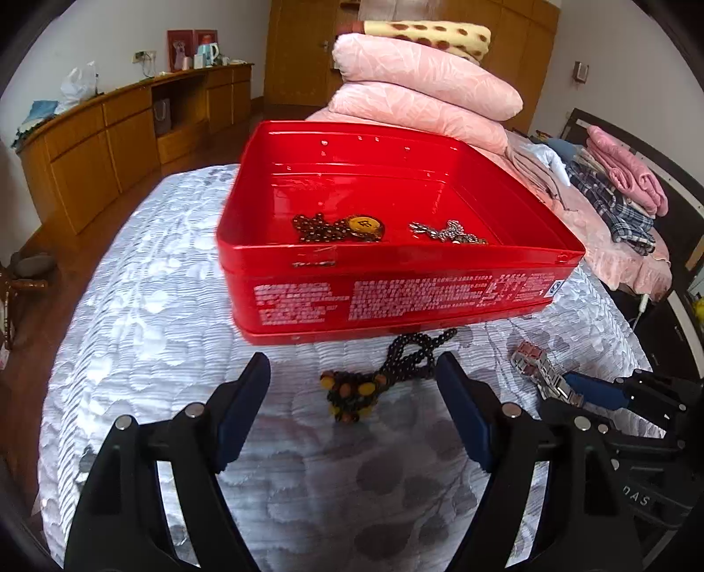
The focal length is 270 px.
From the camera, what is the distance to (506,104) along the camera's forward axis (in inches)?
25.18

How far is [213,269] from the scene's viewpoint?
177 millimetres

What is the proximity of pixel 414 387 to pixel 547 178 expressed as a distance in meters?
0.906

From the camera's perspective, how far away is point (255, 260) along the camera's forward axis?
99 millimetres

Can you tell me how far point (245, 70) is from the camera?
1.776 metres

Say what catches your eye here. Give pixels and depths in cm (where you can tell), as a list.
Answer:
- red tin (396, 290): 12.9 cm
- dark bead bracelet (387, 369)
- pillow (422, 74): 62.3 cm

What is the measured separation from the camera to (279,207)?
0.242 m

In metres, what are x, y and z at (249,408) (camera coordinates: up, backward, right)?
(-0.043, -0.085, -0.037)

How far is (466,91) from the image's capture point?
0.637 m

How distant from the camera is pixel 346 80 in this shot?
0.777 m

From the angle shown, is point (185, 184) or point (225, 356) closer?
point (225, 356)

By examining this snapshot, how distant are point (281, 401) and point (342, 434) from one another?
3.4 cm

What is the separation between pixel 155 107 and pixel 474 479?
6.561 feet

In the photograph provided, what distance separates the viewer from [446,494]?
9.8 centimetres

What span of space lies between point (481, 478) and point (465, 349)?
83 millimetres

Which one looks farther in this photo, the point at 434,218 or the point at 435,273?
the point at 434,218

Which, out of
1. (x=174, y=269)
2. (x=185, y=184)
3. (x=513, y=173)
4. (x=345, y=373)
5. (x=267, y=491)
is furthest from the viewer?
(x=513, y=173)

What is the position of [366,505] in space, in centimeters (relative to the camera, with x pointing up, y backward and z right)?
(-9.8, -9.3, 0.5)
